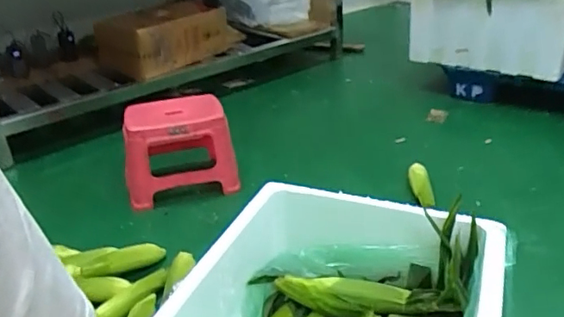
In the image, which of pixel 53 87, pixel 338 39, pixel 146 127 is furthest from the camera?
pixel 338 39

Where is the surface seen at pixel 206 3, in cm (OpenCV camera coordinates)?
(-39.1, -80.1, 270.8)

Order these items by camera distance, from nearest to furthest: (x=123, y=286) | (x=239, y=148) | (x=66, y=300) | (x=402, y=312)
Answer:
1. (x=66, y=300)
2. (x=402, y=312)
3. (x=123, y=286)
4. (x=239, y=148)

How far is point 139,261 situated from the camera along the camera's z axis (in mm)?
1328

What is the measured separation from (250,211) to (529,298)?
0.719m

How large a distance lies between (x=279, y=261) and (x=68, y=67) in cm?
186.1

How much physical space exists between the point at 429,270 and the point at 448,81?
1.397 meters

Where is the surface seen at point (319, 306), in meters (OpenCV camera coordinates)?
(0.075, 0.298, 1.053)

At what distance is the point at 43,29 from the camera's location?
237.8 cm

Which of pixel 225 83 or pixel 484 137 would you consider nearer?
pixel 484 137

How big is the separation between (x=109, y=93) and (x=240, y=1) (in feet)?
3.350

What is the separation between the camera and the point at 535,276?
126.7 cm

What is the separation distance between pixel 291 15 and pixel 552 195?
169.7 centimetres

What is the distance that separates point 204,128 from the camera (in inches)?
62.18

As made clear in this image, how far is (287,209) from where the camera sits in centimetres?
103.1

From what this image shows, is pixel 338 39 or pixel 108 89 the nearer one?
pixel 108 89

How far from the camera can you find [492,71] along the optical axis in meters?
2.064

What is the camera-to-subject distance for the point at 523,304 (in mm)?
1183

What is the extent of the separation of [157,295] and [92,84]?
1.269 metres

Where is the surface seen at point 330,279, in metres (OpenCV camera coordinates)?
(0.096, 0.238, 1.026)

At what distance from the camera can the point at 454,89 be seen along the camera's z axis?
87.05 inches

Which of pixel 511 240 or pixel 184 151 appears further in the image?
pixel 184 151

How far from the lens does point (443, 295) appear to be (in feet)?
3.056
